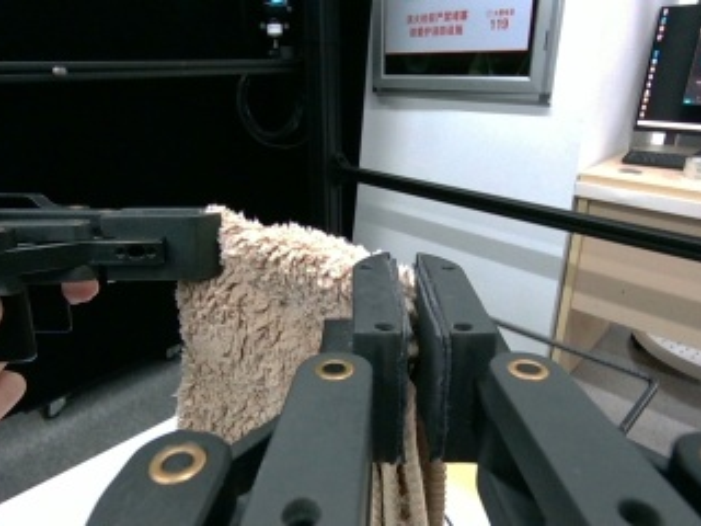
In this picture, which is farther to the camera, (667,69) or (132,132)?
(667,69)

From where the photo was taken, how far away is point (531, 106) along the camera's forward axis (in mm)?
1293

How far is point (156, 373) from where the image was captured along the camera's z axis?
1732mm

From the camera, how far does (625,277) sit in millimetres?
1306

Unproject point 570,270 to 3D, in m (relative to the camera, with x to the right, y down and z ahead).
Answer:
(0.656, 0.023, 1.396)

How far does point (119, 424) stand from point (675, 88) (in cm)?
198.4

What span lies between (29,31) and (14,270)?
1.199m

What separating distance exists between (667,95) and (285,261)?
65.90 inches

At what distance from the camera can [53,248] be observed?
158 millimetres

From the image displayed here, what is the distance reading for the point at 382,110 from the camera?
1.656 meters

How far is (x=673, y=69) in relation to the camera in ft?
4.538

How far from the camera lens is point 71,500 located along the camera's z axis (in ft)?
1.612

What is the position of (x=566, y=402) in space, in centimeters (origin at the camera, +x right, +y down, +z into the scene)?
(2.9, 1.9, 6.3)

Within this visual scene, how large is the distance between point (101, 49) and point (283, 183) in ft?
2.192

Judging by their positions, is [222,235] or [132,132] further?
[132,132]

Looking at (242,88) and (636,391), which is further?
(636,391)

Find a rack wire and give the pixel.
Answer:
(621,369)

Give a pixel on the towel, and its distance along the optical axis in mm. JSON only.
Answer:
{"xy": [272, 305], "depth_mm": 169}

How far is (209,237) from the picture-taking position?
6.81 inches
